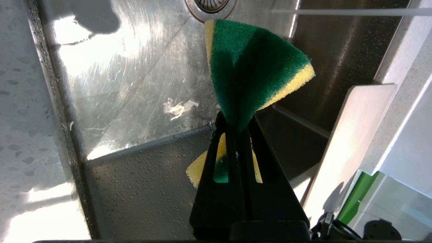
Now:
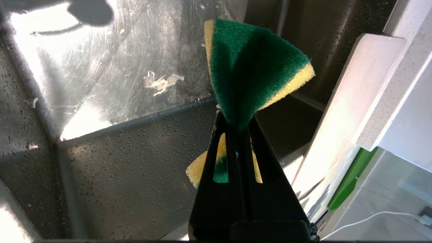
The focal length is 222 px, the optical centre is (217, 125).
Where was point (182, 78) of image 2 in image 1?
[197, 104]
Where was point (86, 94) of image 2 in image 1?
[114, 118]
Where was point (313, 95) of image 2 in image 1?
[316, 120]
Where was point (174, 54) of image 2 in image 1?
[192, 83]
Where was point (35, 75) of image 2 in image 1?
[74, 102]
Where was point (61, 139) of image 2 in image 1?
[88, 158]
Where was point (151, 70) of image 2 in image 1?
[170, 97]
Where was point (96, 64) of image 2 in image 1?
[124, 92]
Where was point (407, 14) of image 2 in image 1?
[399, 54]
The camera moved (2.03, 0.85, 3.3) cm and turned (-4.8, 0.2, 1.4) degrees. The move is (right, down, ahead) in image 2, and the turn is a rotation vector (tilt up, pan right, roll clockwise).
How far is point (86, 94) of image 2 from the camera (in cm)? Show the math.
Same point in image 1: (114, 118)
Lens distortion: small
Corrected for the turn = (114, 118) rotated by (4.8, -0.2, -1.4) degrees = (112, 102)
Parallax in x = 112 - 86 = 26 px
Pixels from centre = 112 - 217 = -105 px
Depth = (focal length * move right - pixels from centre * move ahead) / parallax = (222 * 2.03 - (-105) * 3.3) / 26 = (450.66 - (-346.5)) / 26 = 797.16 / 26 = 30.7 cm
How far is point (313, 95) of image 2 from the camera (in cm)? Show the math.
Same point in image 1: (316, 120)
Lens distortion: small
Corrected for the turn = (316, 120) rotated by (4.8, -0.2, -1.4) degrees = (315, 99)
Parallax in y = 99 - 95 = 4 px, too small to triangulate
Estimated depth ~ 47.9 cm
